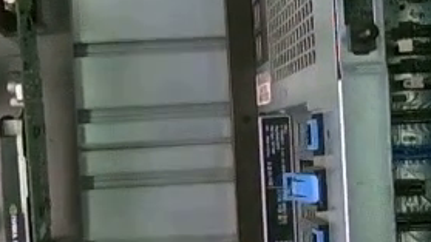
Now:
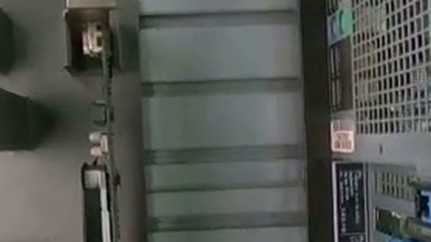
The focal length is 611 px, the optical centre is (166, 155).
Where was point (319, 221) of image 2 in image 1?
[246, 175]
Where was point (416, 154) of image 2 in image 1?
[306, 89]
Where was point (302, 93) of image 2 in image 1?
[227, 50]
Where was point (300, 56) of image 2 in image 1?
[225, 14]
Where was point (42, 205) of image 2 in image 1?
out of view
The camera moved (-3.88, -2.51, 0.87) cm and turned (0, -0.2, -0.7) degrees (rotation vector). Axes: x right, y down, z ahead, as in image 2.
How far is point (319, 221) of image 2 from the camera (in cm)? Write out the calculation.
Match in image 1: (246, 175)
Lens distortion: small
Without the rotation = (246, 175) rotated by (0, 0.2, 0.7) degrees = (248, 176)
Shift in x = 248 − 319 = -71 px
Pixels from centre = 248 − 166 = 82 px
Depth = (focal length × move right − pixels from centre × move ahead) / shift = (611 × (-3.88) − 82 × 0.87) / (-71) = (-2370.68 − 71.34) / (-71) = -2442.02 / (-71) = 34.4 cm
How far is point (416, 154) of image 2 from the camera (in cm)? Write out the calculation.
Match in image 1: (306, 89)
Lens distortion: small
Without the rotation = (306, 89) rotated by (0, 0.2, 0.7) degrees = (309, 91)
Shift in x = 309 − 416 = -107 px
Pixels from centre = 309 − 166 = 143 px
Depth = (focal length × move right − pixels from centre × move ahead) / shift = (611 × (-3.88) − 143 × 0.87) / (-107) = (-2370.68 − 124.41) / (-107) = -2495.09 / (-107) = 23.3 cm
